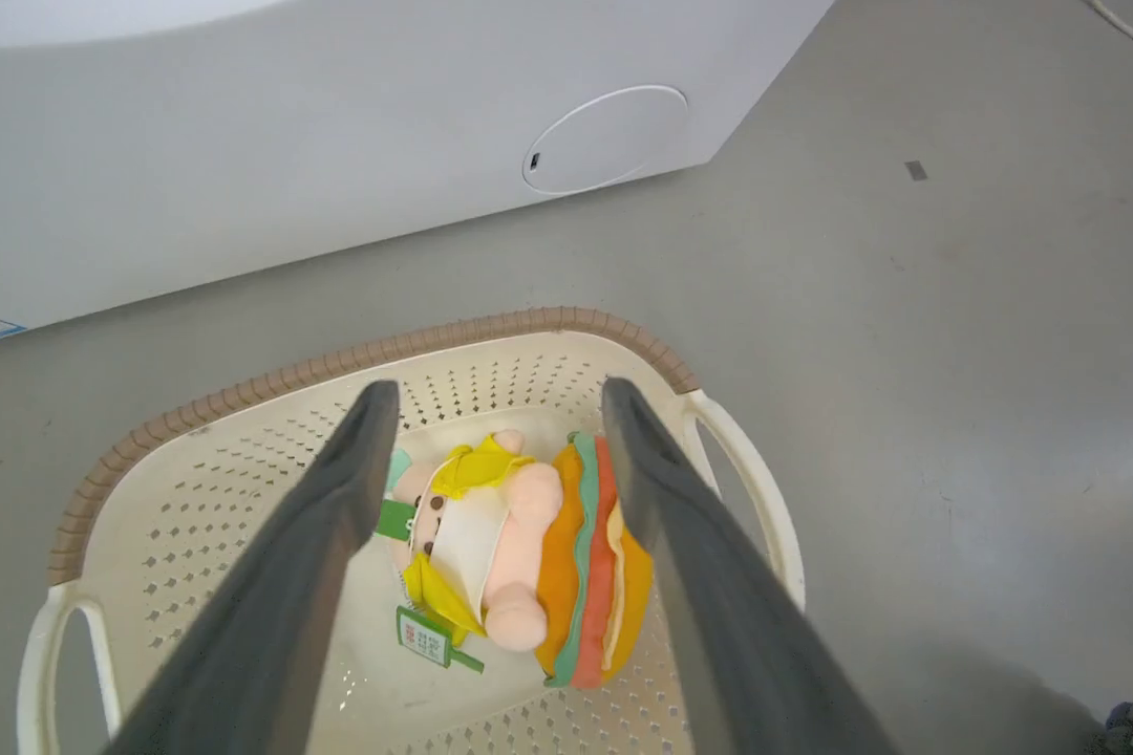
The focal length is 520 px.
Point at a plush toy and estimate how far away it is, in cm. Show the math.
Pixel: (485, 496)
Endpoints: (466, 634), (482, 442)
Apparent span = sqrt((482 - 466)^2 + (634 - 442)^2) = 193 px
Actual span ≈ 11.0 cm
Depth = focal length * actual span / apparent span = 520 * 11.0 / 193 = 29.6 cm
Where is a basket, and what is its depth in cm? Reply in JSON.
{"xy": [176, 496], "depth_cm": 26.8}
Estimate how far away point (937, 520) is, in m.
0.388
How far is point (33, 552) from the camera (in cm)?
35.5
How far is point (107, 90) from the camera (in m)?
0.200
